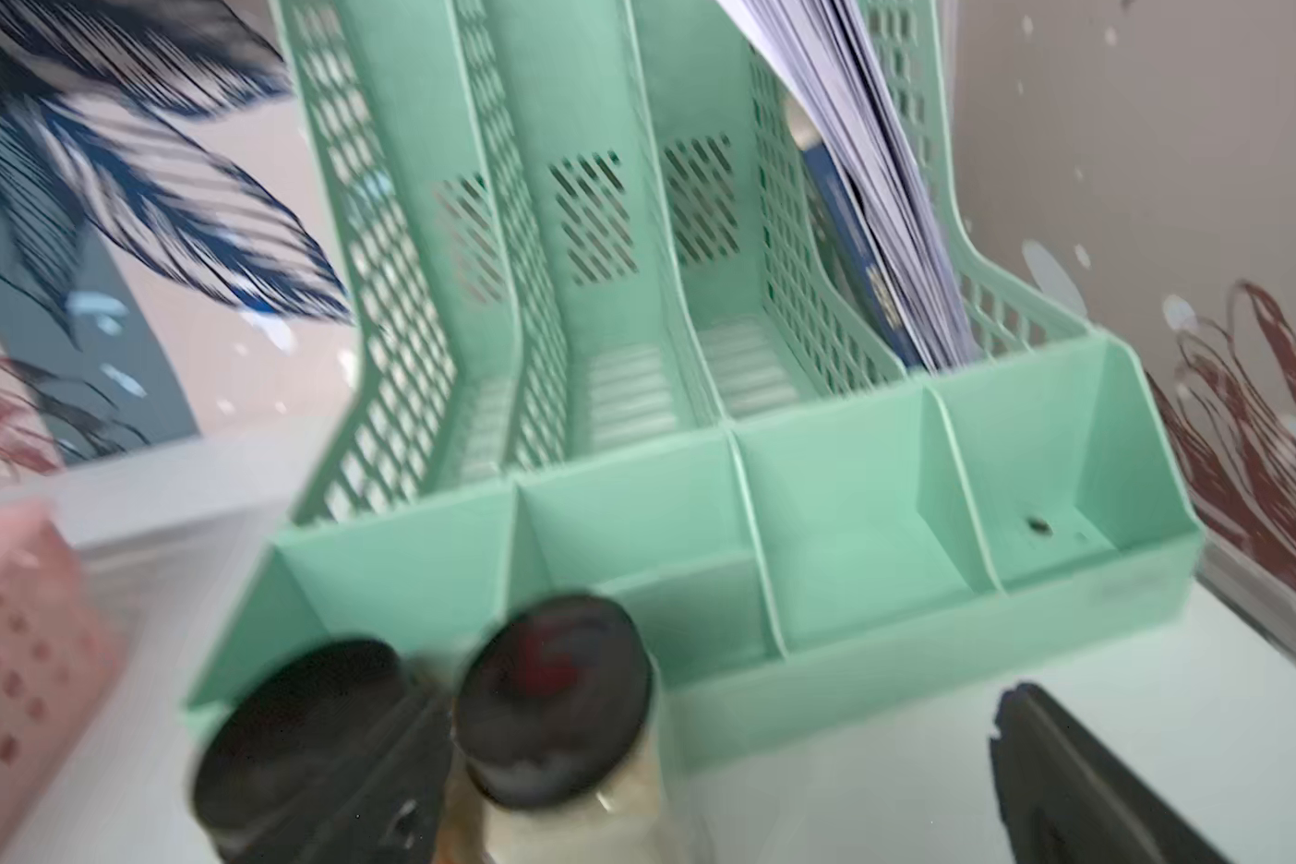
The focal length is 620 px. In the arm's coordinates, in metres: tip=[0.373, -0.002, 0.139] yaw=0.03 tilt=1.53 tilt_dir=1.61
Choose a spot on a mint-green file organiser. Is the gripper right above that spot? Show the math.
Mint-green file organiser: at (840, 540)
Going straight down, the gripper lands: below the picture
Error right in the picture ≈ 0.042 m
Error up in the picture ≈ 0.149 m
Picture right, in the arm's axes = (cos(yaw), sin(yaw)) = (cos(0.03), sin(0.03)) = (1.000, 0.030)
Picture up, in the arm's axes = (-sin(yaw), cos(yaw)) = (-0.030, 1.000)
Move = error right × picture right + error up × picture up = 0.042 × (1.000, 0.030) + 0.149 × (-0.030, 1.000) = (0.038, 0.150) m
Goal = tip + move = (0.373, -0.002) + (0.038, 0.150) = (0.411, 0.148) m
Length of the move = √(0.038² + 0.150²) = 0.155 m
Lined up (within 0.02 m)? 0.155 ≥ 0.02, so no
